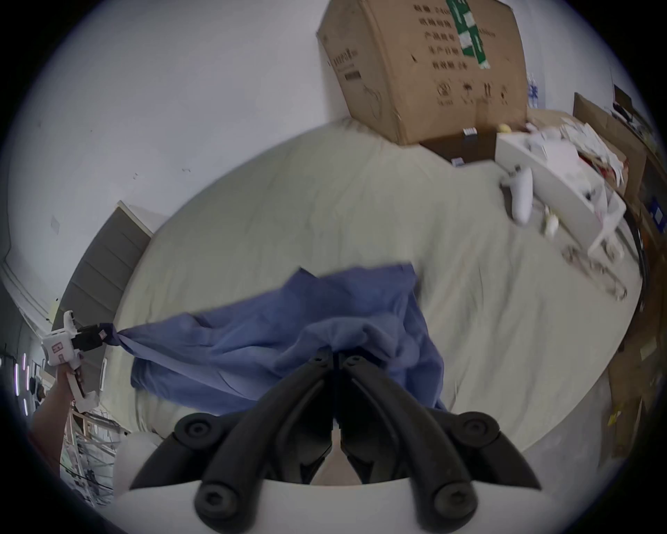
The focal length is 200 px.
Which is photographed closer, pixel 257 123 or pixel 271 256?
pixel 271 256

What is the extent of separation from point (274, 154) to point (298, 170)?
0.328m

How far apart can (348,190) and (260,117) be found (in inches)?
31.13

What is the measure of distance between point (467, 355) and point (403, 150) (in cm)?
45.4

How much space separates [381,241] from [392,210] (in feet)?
0.219

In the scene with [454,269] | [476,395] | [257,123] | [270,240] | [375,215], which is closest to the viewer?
[476,395]

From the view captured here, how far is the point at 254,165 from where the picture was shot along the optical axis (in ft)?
2.457

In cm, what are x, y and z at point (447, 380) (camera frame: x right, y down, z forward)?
(10.5, 10.4, 14.2)

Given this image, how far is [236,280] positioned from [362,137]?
55.7cm

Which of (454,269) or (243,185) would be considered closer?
(454,269)

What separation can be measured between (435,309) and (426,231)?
0.376 feet

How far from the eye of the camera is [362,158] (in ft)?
1.422

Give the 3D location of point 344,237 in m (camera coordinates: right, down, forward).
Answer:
(0.017, -0.045, 0.291)

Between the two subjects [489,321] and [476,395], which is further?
[489,321]

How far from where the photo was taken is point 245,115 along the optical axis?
709mm

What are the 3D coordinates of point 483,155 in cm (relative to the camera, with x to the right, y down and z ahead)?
(33.7, -25.1, 31.2)

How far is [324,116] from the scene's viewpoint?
2.620ft

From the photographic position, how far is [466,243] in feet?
0.708

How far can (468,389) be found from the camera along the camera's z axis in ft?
0.424

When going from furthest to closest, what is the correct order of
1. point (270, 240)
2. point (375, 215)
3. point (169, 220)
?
point (169, 220)
point (270, 240)
point (375, 215)

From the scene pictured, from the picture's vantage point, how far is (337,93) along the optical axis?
711 millimetres

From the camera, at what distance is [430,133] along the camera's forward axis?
0.397 m

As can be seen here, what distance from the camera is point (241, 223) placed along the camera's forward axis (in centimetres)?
43.6
